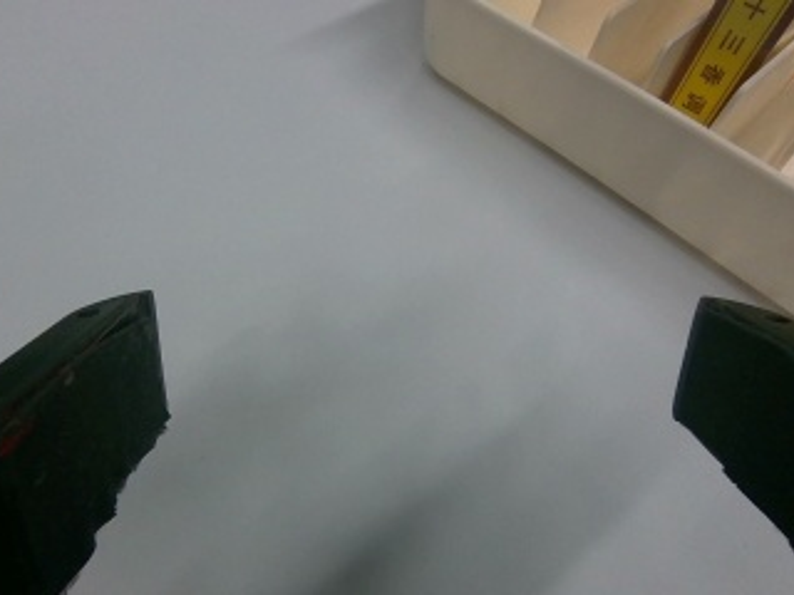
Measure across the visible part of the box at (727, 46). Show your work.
True span ≈ 2.0 cm
Edge pixels: (707, 32), (758, 68)
Span in pixels = √((758 - 707)² + (68 - 32)²) = 62 px
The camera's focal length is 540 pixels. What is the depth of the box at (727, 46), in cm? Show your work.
Depth = focal length · true span / span in pixels = 540 · 2.0 / 62 = 17.4 cm
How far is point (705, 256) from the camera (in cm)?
20.9
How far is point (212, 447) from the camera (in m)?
0.16
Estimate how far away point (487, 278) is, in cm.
20.1
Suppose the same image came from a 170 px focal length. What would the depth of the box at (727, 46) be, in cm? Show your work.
Depth = focal length · true span / span in pixels = 170 · 2.0 / 62 = 5.5 cm
